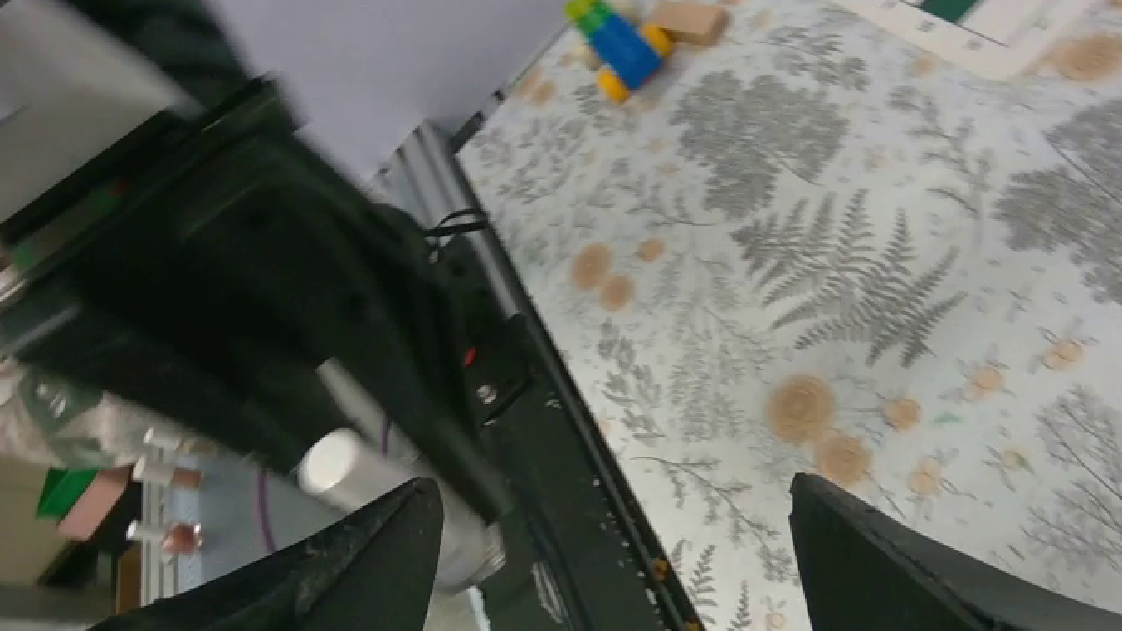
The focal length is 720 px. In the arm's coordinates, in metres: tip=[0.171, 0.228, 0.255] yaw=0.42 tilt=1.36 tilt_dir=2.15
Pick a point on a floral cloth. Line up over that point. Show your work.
Floral cloth: pixel (918, 281)
Going straight down, the gripper lands at: (933, 617)
Error right in the picture: about 0.024 m, ignoring height (the point only appears left of the landing spot because of the viewpoint)
Error up in the picture: about 0.174 m
Picture right, in the arm's axes = (cos(yaw), sin(yaw)) = (cos(0.42), sin(0.42)) = (0.913, 0.408)
Picture up, in the arm's axes = (-sin(yaw), cos(yaw)) = (-0.408, 0.913)
Move = error right * picture right + error up * picture up = 0.024 * (0.913, 0.408) + 0.174 * (-0.408, 0.913) = (-0.049, 0.169) m
New position = tip + move = (0.171, 0.228) + (-0.049, 0.169) = (0.122, 0.397) m
Length of the move = sqrt((-0.049)^2 + 0.169^2) = 0.176 m
Lined up before the move (within 0.02 m)? 0.176 >= 0.02, so no
